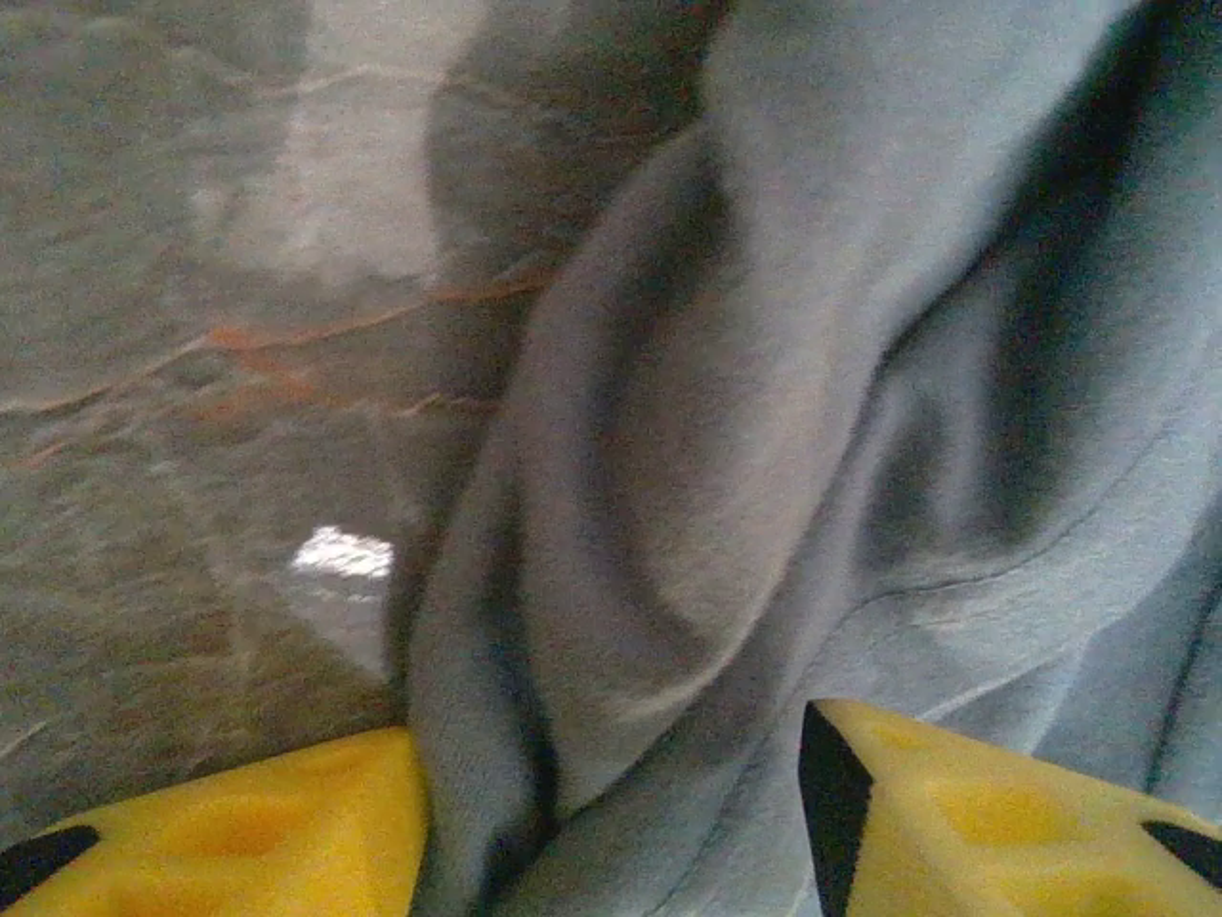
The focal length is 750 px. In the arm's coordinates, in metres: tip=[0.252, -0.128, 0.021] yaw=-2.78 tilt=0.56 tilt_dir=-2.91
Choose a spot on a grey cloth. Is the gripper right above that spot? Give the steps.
Grey cloth: pixel (860, 425)
Spot straight below the gripper: (611, 738)
Gap right in the image ≈ 0.039 m
Gap up in the image ≈ 0.032 m
Image right, in the arm's axes = (cos(yaw), sin(yaw)) = (cos(-2.78), sin(-2.78)) = (-0.935, -0.354)
Image up, in the arm's axes = (-sin(yaw), cos(yaw)) = (0.354, -0.935)
Move = gap right × image right + gap up × image up = 0.039 × (-0.935, -0.354) + 0.032 × (0.354, -0.935) = (-0.025, -0.044) m
New position = tip + move = (0.252, -0.128) + (-0.025, -0.044) = (0.227, -0.172) m
Distance to move = √((-0.025)² + (-0.044)²) = 0.051 m
Lined up (within 0.02 m)? 0.051 ≥ 0.02, so no
